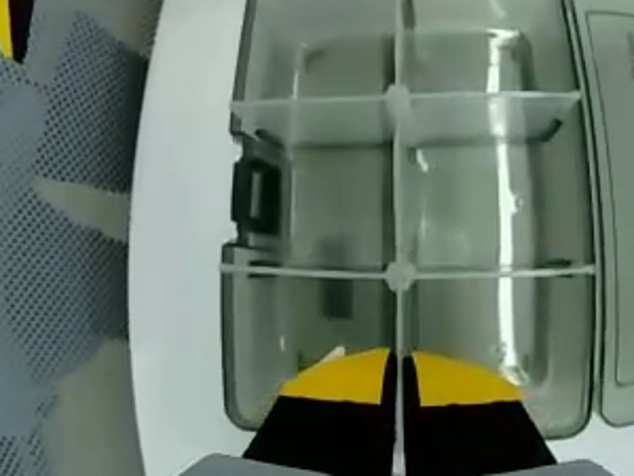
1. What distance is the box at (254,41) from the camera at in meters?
around 0.149 m
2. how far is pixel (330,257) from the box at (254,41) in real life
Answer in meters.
around 0.088 m
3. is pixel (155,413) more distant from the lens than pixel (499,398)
yes
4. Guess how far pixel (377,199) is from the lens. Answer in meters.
around 0.175 m
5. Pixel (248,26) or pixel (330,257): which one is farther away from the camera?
pixel (330,257)
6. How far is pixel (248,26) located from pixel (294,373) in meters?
around 0.136 m
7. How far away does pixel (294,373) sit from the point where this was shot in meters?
around 0.181 m
